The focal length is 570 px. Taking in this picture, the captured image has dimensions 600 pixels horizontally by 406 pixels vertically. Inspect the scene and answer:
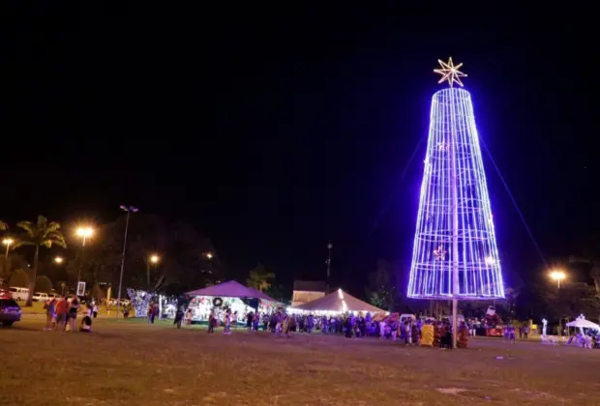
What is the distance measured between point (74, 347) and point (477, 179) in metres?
22.2

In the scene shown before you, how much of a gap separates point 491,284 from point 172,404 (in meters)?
26.2

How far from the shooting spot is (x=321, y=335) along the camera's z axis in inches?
1561

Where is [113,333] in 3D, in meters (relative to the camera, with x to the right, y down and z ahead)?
(-9.37, 6.55, 28.92)

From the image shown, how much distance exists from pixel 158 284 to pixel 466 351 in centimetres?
4736

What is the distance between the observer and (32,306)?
199ft

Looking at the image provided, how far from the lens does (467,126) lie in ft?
106

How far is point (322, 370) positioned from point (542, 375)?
7.16m

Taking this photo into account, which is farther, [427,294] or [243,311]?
[243,311]

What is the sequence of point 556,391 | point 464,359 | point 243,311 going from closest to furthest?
point 556,391 < point 464,359 < point 243,311

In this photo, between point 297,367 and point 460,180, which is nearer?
point 297,367

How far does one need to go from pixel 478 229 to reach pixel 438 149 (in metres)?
5.01

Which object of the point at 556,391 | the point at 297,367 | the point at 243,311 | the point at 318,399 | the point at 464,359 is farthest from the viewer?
the point at 243,311

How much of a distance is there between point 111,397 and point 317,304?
33755mm

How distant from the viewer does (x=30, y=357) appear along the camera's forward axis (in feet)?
51.6

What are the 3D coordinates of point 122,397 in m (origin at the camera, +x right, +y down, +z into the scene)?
(-3.19, 3.50, 10.33)

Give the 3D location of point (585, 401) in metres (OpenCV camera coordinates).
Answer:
(6.33, 4.40, 12.73)

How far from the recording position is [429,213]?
32812mm

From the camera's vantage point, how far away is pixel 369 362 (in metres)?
19.3

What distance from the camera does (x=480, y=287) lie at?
106 feet

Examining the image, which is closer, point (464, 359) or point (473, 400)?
point (473, 400)

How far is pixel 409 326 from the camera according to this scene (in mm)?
32594

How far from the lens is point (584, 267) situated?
6775 centimetres
